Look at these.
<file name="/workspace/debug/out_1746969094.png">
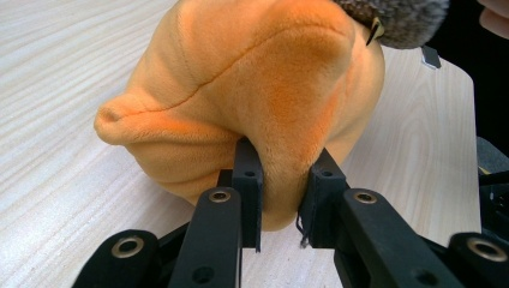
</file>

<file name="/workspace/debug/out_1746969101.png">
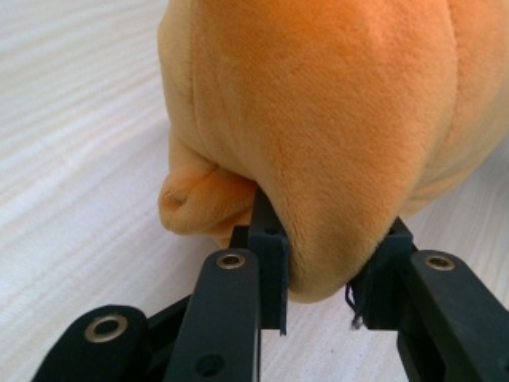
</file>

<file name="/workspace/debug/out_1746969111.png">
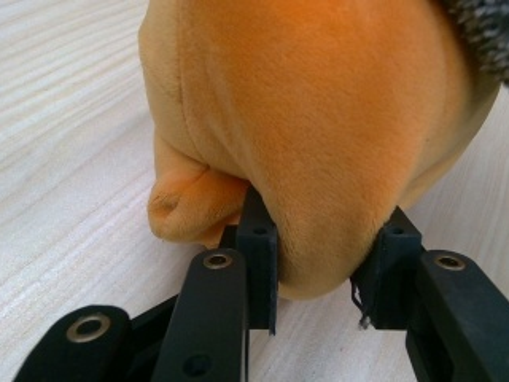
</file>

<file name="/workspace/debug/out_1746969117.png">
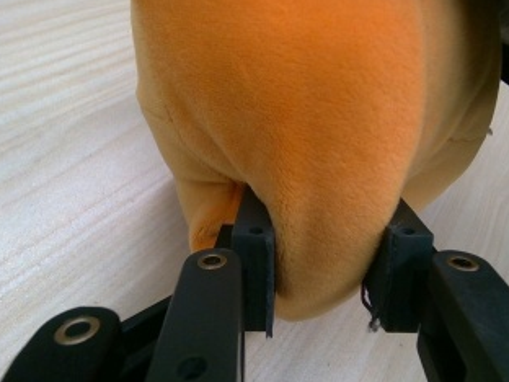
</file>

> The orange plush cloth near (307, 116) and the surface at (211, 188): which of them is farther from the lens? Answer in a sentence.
That would be the surface at (211, 188).
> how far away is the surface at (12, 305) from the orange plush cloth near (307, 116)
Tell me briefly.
Close to 4.5 in.
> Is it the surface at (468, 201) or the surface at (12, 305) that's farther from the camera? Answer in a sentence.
The surface at (468, 201) sits farther back.
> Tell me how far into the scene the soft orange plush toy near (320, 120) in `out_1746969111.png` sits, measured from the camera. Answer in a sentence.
It's about 2.7 in away.
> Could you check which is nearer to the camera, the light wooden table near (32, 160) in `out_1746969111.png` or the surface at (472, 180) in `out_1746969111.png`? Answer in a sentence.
It's the light wooden table near (32, 160) in `out_1746969111.png`.
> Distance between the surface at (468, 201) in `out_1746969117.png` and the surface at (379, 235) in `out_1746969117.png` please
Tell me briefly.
Around 7.1 in, point to point.
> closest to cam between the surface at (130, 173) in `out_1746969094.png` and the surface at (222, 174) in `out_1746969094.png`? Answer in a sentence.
The nearer one is the surface at (222, 174) in `out_1746969094.png`.
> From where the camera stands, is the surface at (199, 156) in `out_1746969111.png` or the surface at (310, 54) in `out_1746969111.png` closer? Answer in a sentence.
That would be the surface at (310, 54) in `out_1746969111.png`.
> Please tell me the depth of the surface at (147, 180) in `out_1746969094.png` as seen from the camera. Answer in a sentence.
It's about 6.3 in away.
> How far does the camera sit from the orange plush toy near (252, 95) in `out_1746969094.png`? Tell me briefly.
About 3.1 in.
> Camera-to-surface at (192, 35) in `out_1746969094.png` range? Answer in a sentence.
Its depth is about 3.4 in.
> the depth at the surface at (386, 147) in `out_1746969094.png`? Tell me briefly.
Roughly 9.0 in from the viewpoint.
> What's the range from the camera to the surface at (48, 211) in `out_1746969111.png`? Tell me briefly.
Close to 5.6 in.
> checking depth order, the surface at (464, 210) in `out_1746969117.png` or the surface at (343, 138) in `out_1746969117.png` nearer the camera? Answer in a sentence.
That would be the surface at (343, 138) in `out_1746969117.png`.
